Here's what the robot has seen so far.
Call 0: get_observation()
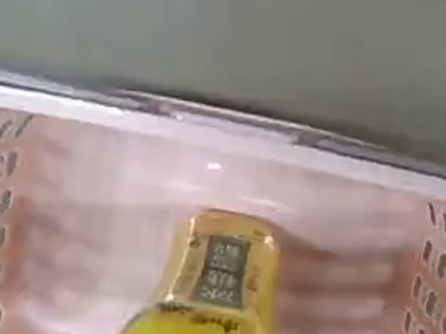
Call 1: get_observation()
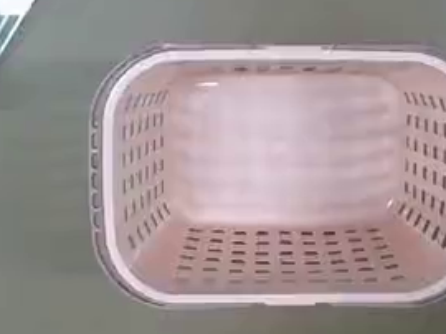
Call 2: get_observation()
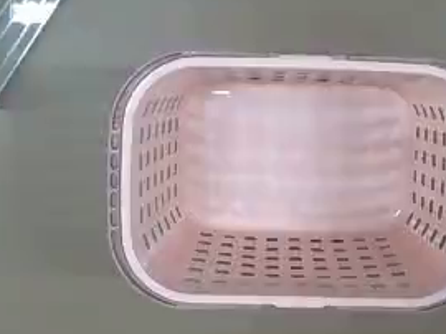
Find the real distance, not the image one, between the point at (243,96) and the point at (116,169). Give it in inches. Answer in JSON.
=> {"answer_in": 7.8}
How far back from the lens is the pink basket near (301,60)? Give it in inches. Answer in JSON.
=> {"answer_in": 19.1}
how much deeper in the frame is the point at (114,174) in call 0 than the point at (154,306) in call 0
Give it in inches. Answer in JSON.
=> {"answer_in": 5.7}
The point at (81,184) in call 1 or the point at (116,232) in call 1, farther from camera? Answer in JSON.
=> {"answer": "point at (81,184) in call 1"}
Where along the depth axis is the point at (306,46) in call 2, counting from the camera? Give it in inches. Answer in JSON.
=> {"answer_in": 25.5}
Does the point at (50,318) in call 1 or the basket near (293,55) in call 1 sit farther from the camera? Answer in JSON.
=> {"answer": "point at (50,318) in call 1"}
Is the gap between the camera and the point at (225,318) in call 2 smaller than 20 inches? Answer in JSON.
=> {"answer": false}
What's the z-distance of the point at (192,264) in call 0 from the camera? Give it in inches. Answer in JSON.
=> {"answer_in": 11.8}
